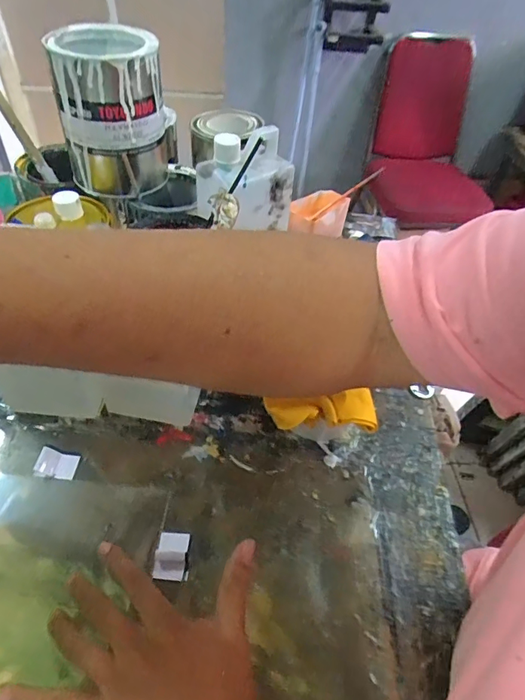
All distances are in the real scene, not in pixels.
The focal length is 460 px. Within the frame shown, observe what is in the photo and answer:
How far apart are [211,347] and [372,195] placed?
1.62 meters

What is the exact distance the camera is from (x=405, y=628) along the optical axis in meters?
0.38

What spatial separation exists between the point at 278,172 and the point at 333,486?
0.33 m

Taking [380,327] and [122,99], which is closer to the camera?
[380,327]

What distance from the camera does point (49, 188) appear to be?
523 mm

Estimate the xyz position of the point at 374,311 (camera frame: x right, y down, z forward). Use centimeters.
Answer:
(5.7, -2.0, 23.2)

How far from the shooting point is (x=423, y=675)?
0.36 metres

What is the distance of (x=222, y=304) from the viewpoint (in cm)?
18.8

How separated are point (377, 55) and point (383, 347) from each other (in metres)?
1.77

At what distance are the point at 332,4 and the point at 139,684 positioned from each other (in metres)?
1.67

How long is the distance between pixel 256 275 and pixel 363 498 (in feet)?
1.10

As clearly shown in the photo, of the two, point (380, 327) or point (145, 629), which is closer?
point (380, 327)

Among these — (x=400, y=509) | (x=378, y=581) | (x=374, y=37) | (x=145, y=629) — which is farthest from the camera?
(x=374, y=37)

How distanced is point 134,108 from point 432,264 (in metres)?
0.36

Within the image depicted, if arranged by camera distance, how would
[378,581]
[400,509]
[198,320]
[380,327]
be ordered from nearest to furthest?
1. [198,320]
2. [380,327]
3. [378,581]
4. [400,509]

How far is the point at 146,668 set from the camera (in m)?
0.32

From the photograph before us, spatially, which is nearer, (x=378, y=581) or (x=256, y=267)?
(x=256, y=267)

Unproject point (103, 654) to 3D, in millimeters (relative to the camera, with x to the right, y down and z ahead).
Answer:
(-112, 215, 321)

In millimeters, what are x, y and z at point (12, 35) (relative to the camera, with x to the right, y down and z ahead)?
(-875, -1103, 1595)

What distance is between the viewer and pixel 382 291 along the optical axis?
235 mm

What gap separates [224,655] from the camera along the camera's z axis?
0.33m

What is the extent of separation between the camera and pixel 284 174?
1.570ft

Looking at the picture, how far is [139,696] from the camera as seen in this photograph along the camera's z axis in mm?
306
